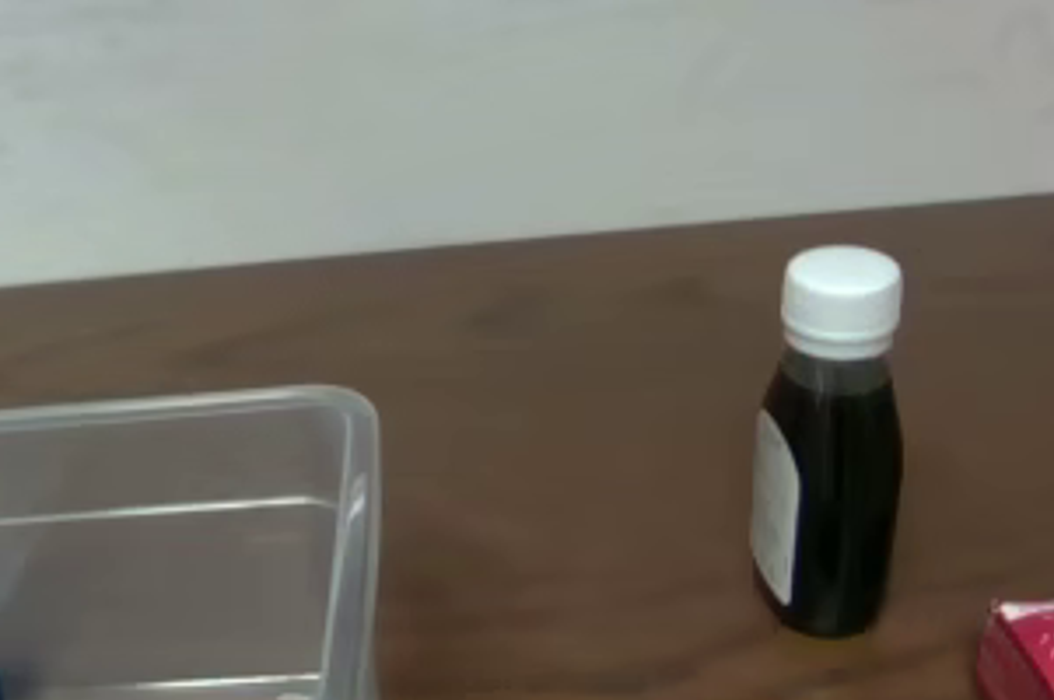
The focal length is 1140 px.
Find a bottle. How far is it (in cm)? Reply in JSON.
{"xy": [824, 470], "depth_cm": 31.0}
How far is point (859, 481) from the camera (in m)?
0.310
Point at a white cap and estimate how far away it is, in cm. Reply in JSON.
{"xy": [842, 278], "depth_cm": 28.9}
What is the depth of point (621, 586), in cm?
37.0
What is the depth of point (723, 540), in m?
0.383
